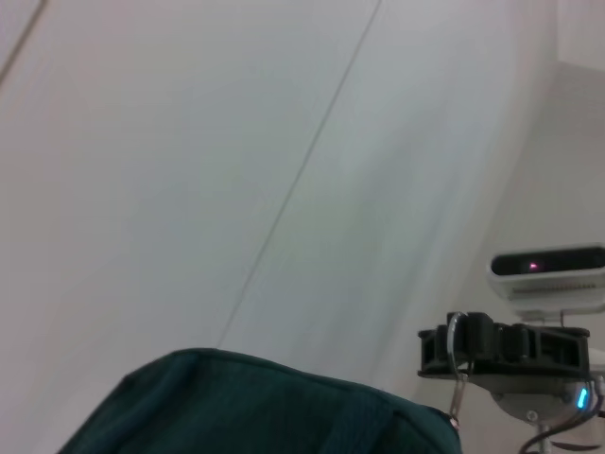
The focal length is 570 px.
Operator: So which is further, pixel x=396, y=338 or pixel x=347, y=359?
Robot: pixel x=396, y=338
Operator: In terms of distance to the camera, which is greater: pixel x=396, y=112 or pixel x=345, y=76?
Robot: pixel x=396, y=112
Operator: nearer the camera? pixel x=112, y=357 or pixel x=75, y=27
Robot: pixel x=75, y=27
Operator: Distance of pixel x=77, y=356 from the lens? (Unit: centimeters) Just the number.
Robot: 48.6
Operator: Taking depth into account, what's the distance between pixel x=75, y=27 and pixel x=345, y=76? (Unit: centimeters) Just the number.
Robot: 36.8
